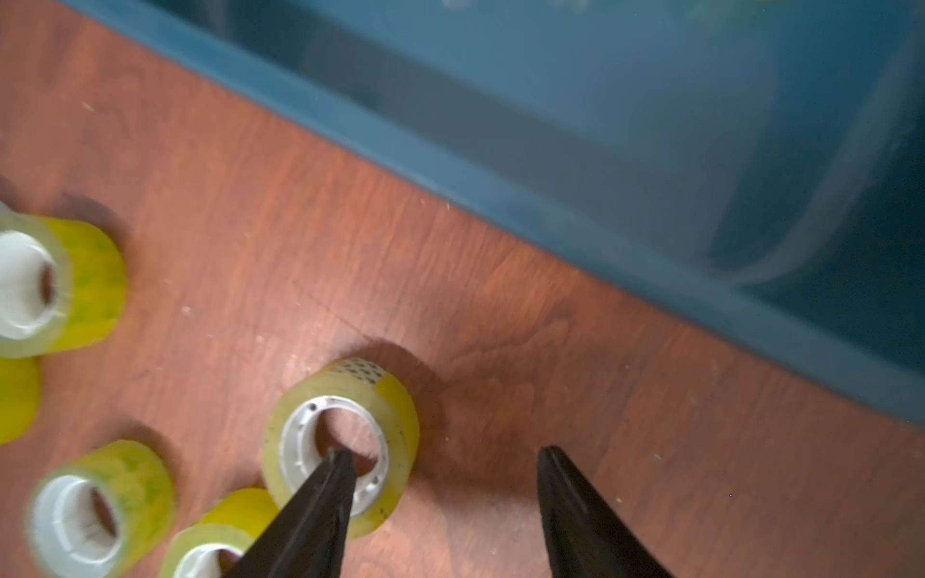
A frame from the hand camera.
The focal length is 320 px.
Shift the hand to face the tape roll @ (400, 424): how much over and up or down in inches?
Left: 0.7 in / up: 0.3 in.
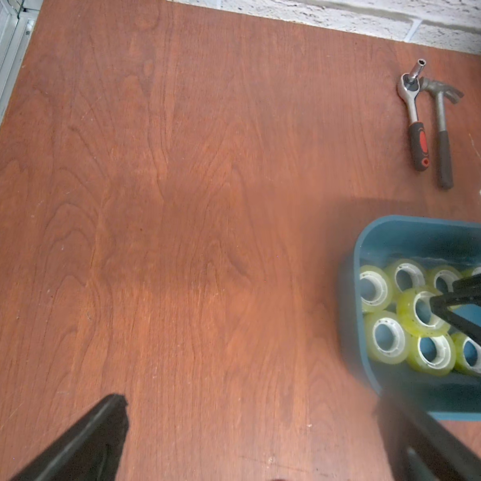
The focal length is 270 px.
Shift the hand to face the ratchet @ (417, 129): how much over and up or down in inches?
Right: 8.6 in / up: 2.1 in.
